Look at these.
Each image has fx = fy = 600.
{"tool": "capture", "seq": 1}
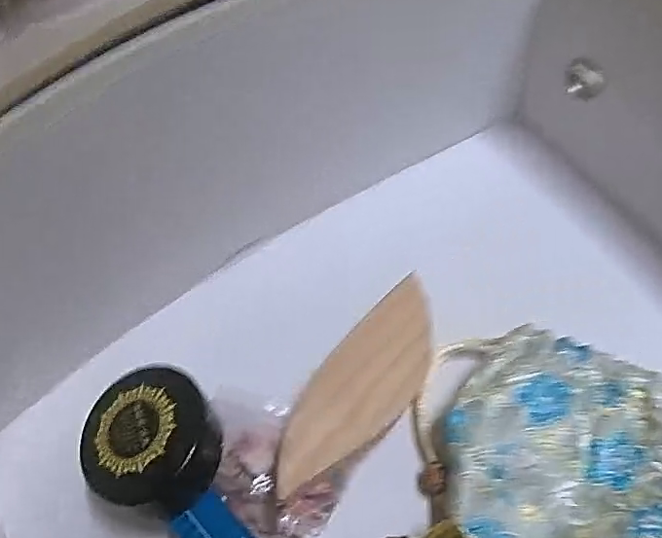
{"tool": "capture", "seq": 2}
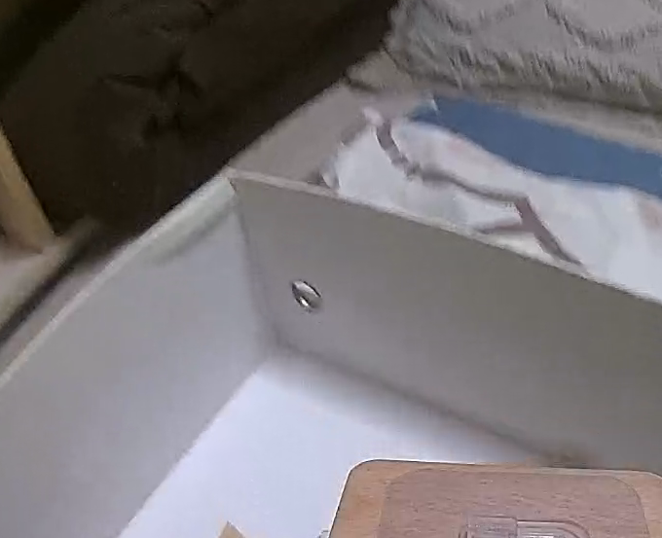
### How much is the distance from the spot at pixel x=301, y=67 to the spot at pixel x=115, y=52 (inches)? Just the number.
8.1

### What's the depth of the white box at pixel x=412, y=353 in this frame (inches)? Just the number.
11.0

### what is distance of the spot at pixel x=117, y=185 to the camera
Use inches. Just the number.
18.1

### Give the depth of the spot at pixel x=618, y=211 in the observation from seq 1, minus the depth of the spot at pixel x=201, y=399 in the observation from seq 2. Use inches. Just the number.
-2.2

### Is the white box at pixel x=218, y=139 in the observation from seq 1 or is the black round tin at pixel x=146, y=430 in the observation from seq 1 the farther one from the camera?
white box

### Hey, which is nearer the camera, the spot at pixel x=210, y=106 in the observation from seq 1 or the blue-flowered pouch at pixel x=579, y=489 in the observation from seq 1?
blue-flowered pouch at pixel x=579, y=489 in the observation from seq 1

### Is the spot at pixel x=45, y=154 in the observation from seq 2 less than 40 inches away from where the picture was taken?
yes

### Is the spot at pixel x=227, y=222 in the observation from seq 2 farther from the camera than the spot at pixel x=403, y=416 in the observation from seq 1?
yes

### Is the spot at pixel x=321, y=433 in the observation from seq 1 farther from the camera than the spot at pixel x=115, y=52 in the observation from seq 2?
no

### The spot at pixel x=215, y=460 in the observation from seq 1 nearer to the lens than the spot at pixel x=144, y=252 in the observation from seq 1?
yes

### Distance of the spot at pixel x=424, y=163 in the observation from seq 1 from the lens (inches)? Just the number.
11.1

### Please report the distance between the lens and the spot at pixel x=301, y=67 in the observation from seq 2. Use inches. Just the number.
22.9

